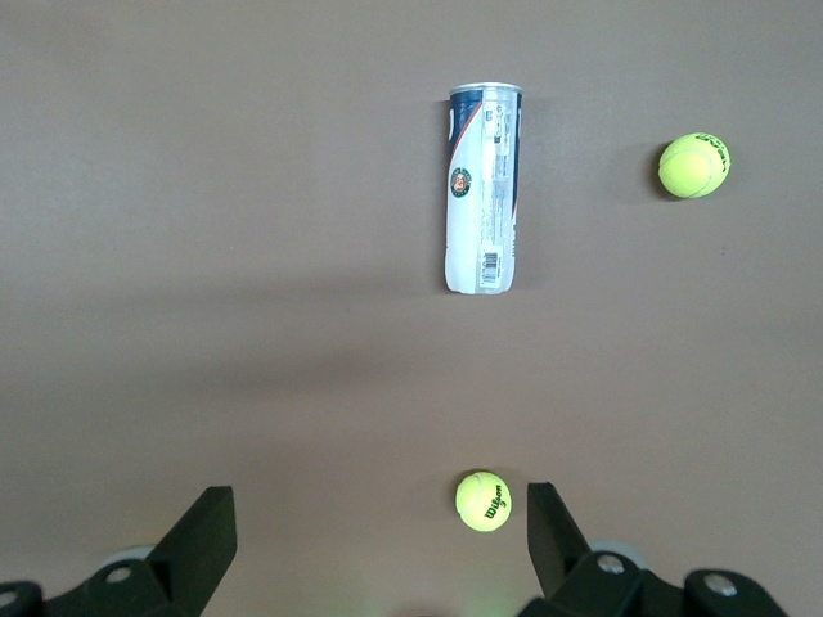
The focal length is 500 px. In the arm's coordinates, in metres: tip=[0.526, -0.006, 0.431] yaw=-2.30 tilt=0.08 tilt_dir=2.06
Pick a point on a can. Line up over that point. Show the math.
Can: pixel (484, 115)
Where the gripper would land: (412, 290)
Error right in the image ≈ 0.073 m
Error up in the image ≈ 0.185 m
Image right, in the arm's axes = (cos(yaw), sin(yaw)) = (cos(-2.30), sin(-2.30)) = (-0.666, -0.746)
Image up, in the arm's axes = (-sin(yaw), cos(yaw)) = (0.746, -0.666)
Move = error right × image right + error up × image up = 0.073 × (-0.666, -0.746) + 0.185 × (0.746, -0.666) = (0.089, -0.178) m
Goal = tip + move = (0.526, -0.006) + (0.089, -0.178) = (0.615, -0.184) m
Distance to move = √(0.089² + (-0.178)²) = 0.199 m
Lined up before moving (within 0.02 m)? 0.199 ≥ 0.02, so no
